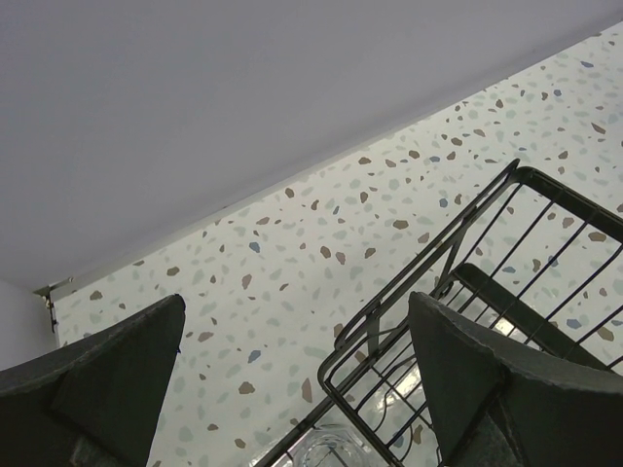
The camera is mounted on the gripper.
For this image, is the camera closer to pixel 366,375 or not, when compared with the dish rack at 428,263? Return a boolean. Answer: false
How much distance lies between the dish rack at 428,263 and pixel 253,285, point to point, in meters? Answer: 0.324 m
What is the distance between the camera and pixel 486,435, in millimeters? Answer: 82 mm
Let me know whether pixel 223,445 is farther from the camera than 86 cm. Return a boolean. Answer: false
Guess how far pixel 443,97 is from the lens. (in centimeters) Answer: 63.8 cm
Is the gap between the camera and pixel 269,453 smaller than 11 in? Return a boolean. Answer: false
